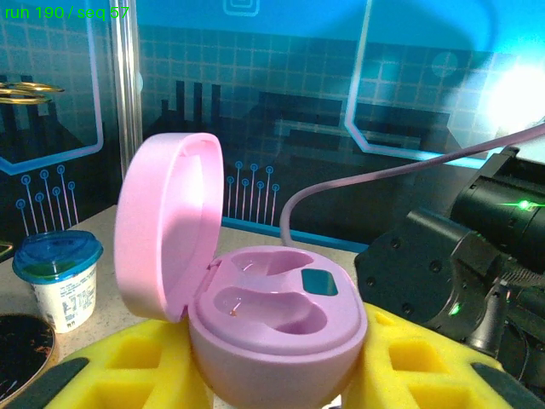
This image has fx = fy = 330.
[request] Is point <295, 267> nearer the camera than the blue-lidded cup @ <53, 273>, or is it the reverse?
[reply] Point <295, 267>
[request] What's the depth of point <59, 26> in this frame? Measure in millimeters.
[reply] 579 millimetres
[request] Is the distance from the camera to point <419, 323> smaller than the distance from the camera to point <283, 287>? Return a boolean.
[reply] False
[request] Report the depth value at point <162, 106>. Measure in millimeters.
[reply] 759 millimetres
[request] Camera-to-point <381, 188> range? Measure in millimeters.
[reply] 700 millimetres
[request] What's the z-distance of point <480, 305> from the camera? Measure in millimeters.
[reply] 190 millimetres
